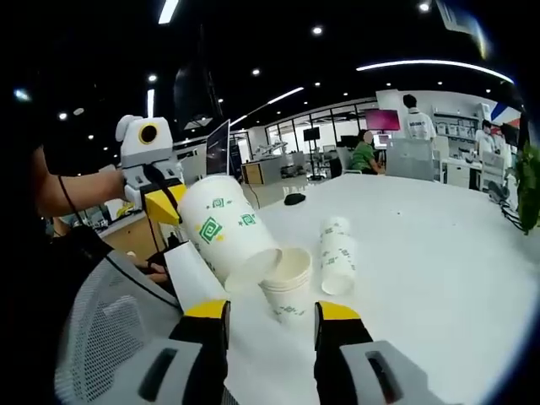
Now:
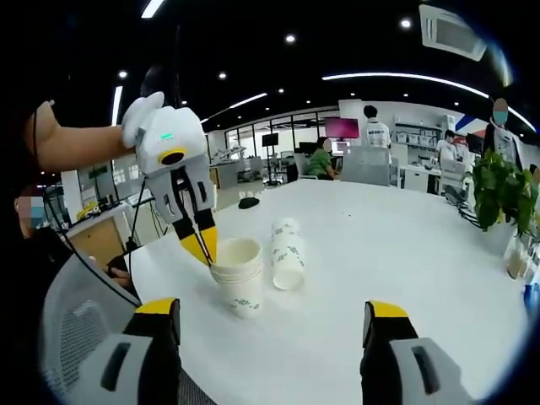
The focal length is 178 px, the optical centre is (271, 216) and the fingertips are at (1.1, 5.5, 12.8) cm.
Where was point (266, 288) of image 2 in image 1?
[313, 292]
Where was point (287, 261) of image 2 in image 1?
[337, 265]
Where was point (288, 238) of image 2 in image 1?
[338, 239]
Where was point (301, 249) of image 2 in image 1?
[352, 251]
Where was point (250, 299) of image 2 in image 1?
[296, 306]
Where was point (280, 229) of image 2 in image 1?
[330, 228]
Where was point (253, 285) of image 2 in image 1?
[300, 292]
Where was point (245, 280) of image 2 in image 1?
[292, 288]
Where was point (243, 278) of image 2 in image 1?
[289, 286]
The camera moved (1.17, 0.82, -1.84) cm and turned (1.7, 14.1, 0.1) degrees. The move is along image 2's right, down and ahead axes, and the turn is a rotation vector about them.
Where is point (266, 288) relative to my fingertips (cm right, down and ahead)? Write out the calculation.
Match in image 1: (313, 292)
Lens distortion: small
Corrected for the turn = (313, 292) rotated by (-1.7, -14.1, -0.1) degrees = (269, 296)
Parallax in y = 296 − 288 = 8 px, too small to triangulate
Estimated depth ≈ 30.6 cm
Right of the camera ≈ -0.9 cm
Down from the camera ≈ 13.1 cm
Offset = (right, down, depth) − fingertips = (-0.9, 13.1, 30.6) − (1.1, 5.5, 12.8) = (-2.0, 7.6, 17.8) cm
Between the fingers? no
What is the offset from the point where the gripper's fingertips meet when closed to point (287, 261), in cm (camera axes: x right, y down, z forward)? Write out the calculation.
Match in image 1: (337, 265)
Lens distortion: small
Corrected for the turn = (337, 265) rotated by (-1.7, -14.1, -0.1) degrees = (291, 268)
Parallax in y = 268 − 261 = 7 px, too small to triangulate
Estimated depth ≈ 28.6 cm
Right of the camera ≈ 2.7 cm
Down from the camera ≈ 7.5 cm
Offset = (right, down, depth) − fingertips = (2.7, 7.5, 28.6) − (1.1, 5.5, 12.8) = (1.6, 2.0, 15.8) cm
Between the fingers? no
